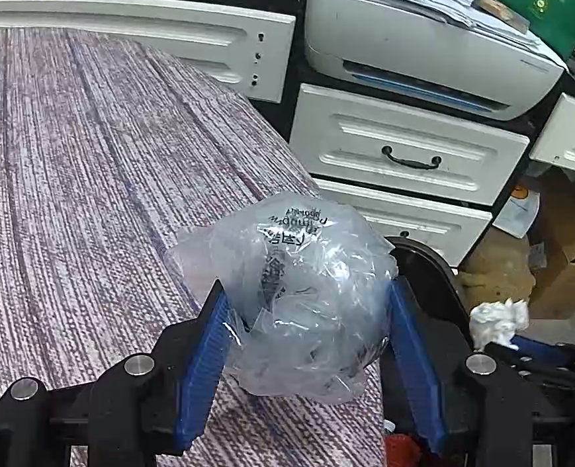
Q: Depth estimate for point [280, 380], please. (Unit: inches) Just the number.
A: 4.5
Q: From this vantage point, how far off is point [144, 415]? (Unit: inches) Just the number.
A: 2.8
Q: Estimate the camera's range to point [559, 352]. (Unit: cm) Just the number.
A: 25.6
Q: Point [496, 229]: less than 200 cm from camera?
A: yes
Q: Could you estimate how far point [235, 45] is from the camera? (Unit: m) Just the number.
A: 0.564
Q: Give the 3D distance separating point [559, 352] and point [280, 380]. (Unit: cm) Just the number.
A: 25.9
